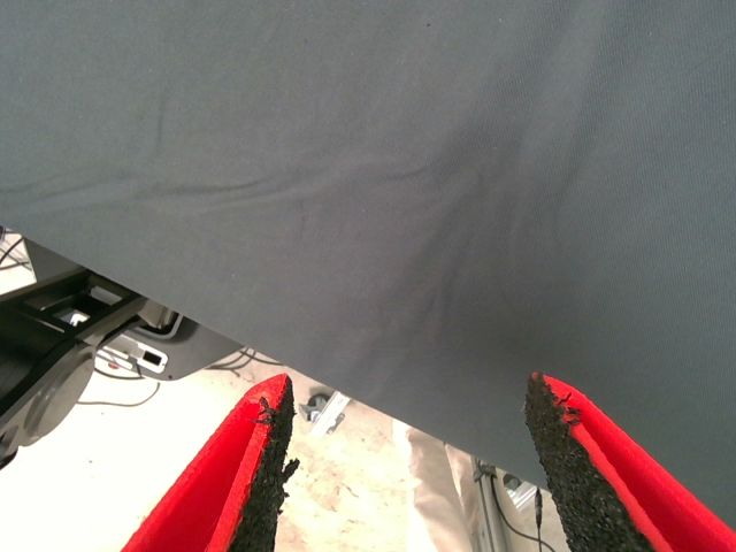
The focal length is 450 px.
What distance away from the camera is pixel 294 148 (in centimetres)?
20.9

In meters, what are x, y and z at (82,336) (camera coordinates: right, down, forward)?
(-0.364, 0.065, 0.552)

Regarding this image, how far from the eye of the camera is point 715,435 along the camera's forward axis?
0.899ft

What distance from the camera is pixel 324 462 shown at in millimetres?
1542

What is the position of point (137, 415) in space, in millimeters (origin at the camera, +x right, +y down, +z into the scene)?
(-783, 439, 1468)

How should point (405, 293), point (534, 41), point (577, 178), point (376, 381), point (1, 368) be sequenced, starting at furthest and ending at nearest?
point (1, 368) > point (376, 381) > point (405, 293) > point (577, 178) > point (534, 41)

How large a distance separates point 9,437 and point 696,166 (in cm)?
59.5

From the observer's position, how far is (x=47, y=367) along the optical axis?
460mm

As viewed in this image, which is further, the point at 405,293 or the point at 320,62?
the point at 405,293

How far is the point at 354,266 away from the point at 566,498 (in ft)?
0.556

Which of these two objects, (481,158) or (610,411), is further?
(610,411)

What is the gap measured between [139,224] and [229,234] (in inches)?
1.86

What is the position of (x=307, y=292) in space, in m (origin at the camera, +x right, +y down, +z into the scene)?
(-0.035, 0.004, 0.243)

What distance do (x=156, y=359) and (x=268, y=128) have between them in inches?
35.46

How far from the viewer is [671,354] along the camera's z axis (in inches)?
9.84

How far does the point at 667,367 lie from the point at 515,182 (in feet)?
0.483

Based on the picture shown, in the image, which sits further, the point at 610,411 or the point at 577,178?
the point at 610,411

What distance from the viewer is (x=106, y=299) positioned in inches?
29.51

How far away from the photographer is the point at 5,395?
426mm

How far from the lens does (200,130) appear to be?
0.206 m

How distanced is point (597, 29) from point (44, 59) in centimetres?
24.0

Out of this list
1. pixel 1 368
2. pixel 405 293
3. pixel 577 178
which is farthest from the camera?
pixel 1 368

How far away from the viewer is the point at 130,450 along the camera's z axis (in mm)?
1543
